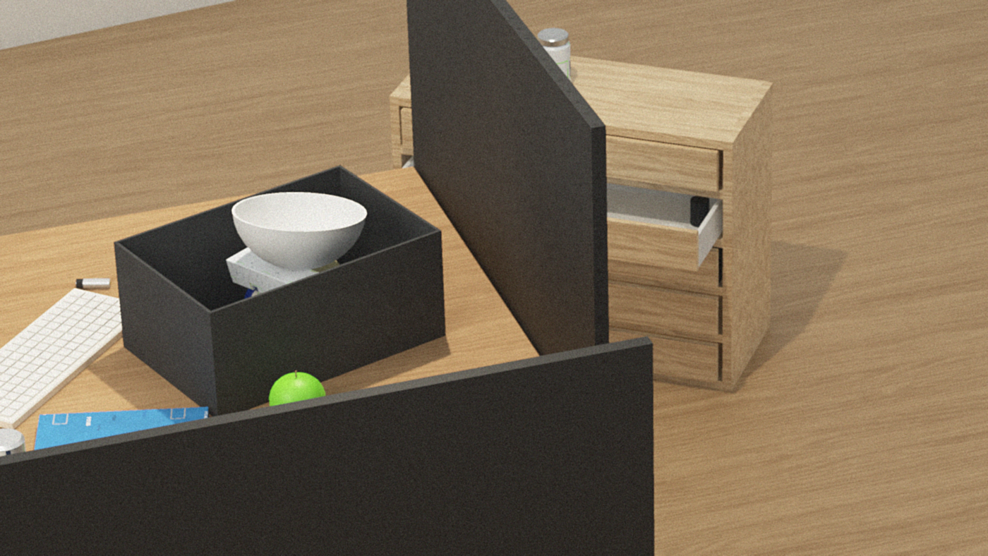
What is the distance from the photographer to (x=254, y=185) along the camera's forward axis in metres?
7.15

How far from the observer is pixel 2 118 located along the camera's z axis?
7465 millimetres

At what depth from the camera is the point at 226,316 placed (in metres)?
4.61

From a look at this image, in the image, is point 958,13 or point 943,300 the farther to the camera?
point 958,13

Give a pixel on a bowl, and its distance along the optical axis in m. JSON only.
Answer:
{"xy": [298, 228], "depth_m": 4.869}

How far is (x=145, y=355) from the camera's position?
4808mm

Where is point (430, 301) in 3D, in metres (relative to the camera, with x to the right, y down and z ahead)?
(-0.089, 0.033, 4.820)

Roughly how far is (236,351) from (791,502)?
1652 mm

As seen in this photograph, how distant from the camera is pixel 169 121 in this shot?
292.58 inches

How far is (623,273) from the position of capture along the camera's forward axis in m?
6.30

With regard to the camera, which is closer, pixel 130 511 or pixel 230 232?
pixel 130 511

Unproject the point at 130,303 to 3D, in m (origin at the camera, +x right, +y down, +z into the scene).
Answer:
(-0.511, 0.036, 4.795)

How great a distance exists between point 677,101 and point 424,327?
1547mm

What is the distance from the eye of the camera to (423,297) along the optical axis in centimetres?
480.9

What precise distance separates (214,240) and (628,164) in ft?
4.82

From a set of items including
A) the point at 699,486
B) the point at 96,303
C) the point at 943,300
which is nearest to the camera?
the point at 96,303

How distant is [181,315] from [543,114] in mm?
571

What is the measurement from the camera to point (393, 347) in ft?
15.79
